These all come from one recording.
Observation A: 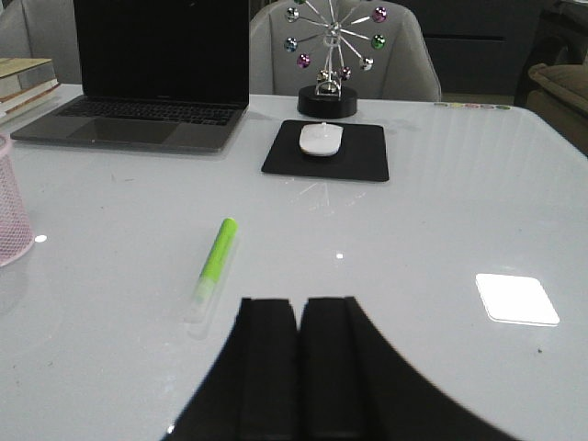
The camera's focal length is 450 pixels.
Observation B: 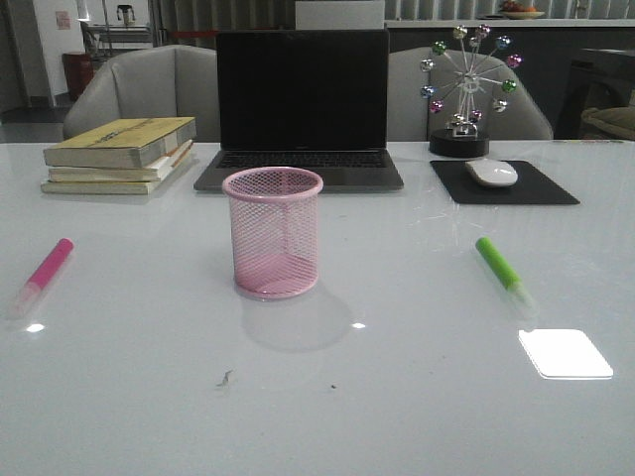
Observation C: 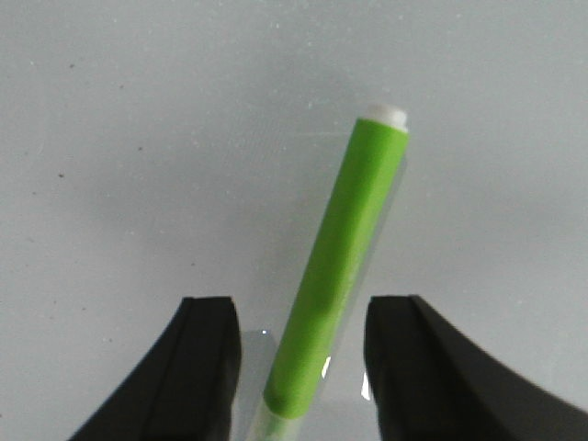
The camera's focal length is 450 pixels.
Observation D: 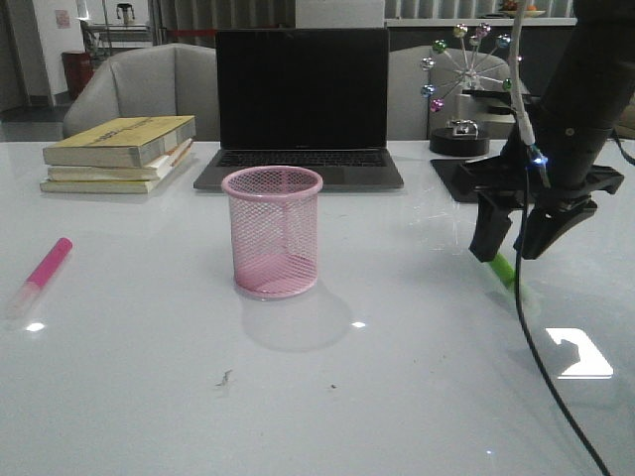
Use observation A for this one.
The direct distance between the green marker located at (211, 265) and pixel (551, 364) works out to 0.267 meters.
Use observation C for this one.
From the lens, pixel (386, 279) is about 0.146 meters away.
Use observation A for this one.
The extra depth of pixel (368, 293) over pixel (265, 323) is 0.279 meters.
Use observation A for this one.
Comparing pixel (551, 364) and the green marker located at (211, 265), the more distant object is the green marker located at (211, 265).
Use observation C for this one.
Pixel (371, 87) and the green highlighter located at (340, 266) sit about 0.056 meters from each other.
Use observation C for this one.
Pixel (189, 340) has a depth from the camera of 0.093 meters.
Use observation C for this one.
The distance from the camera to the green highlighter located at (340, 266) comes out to 0.132 meters.
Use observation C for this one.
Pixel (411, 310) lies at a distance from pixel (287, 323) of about 0.048 meters.
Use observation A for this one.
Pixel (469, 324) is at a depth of 0.354 meters.
